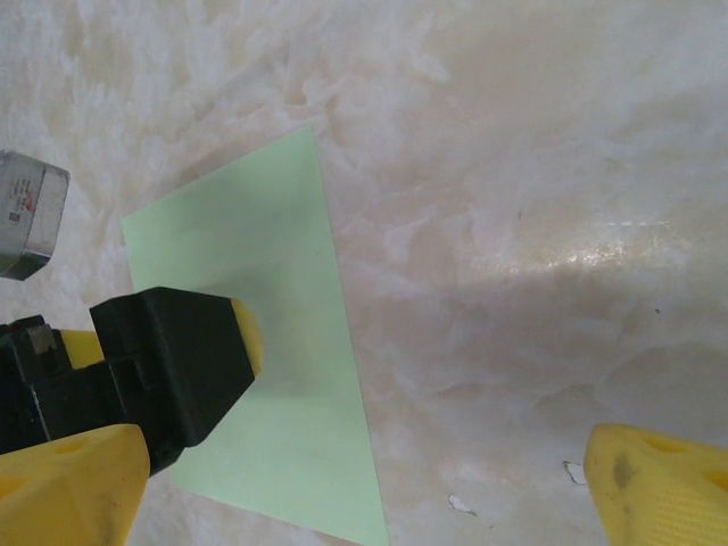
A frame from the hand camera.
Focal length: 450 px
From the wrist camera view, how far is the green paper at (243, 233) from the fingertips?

16.8 cm

